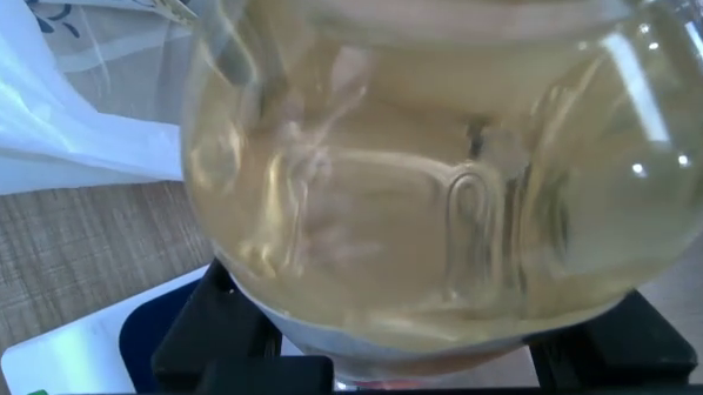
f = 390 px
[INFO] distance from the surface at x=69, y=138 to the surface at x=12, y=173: 4.5 cm.
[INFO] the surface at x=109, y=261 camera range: 17.6 cm.
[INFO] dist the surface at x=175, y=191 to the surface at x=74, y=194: 4.7 cm.
